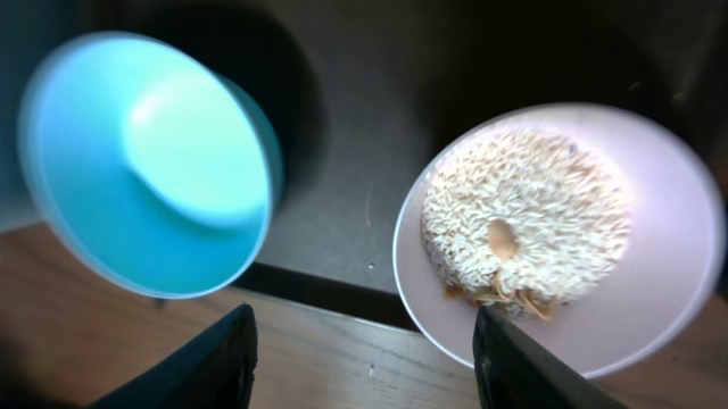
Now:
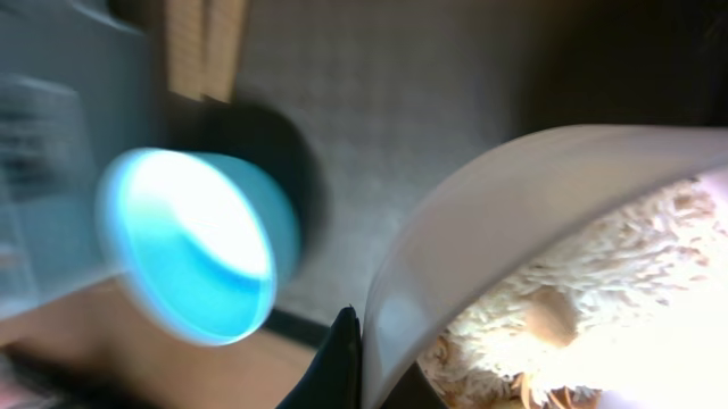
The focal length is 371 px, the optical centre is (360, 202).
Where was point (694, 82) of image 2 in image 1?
[690, 22]
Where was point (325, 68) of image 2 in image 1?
out of view
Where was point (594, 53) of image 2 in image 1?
out of view
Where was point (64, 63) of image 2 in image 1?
out of view
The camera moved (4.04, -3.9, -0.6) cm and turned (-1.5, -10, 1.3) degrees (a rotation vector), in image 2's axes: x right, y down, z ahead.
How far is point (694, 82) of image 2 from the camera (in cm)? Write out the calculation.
Same point in image 1: (690, 22)
Lens distortion: small
Corrected for the turn = (690, 22) rotated by (1.5, 10, -1.3) degrees = (830, -39)
Shift in x = 830 - 694 = 136 px
Pixels from centre = 830 - 360 = 470 px
Depth = (focal length * move right - pixels from centre * move ahead) / shift = (371 * 4.04 - 470 * (-0.6)) / 136 = (1498.84 - (-282)) / 136 = 1780.84 / 136 = 13.1 cm
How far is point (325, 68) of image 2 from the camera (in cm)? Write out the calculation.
Same point in image 1: out of view, so can't triangulate
Depth ~ 17.1 cm
